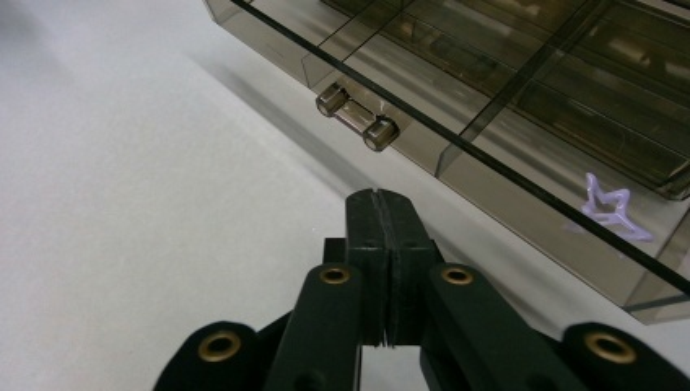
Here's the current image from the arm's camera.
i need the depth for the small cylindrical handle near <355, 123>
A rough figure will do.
The small cylindrical handle near <355, 123> sits about 0.13 metres away.
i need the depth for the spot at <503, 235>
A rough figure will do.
The spot at <503, 235> sits about 0.15 metres away.
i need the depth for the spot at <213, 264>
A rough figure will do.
The spot at <213, 264> sits about 0.15 metres away.
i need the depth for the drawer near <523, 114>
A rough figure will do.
The drawer near <523, 114> sits about 0.18 metres away.
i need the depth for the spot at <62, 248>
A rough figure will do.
The spot at <62, 248> sits about 0.16 metres away.
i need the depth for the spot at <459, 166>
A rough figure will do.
The spot at <459, 166> sits about 0.12 metres away.
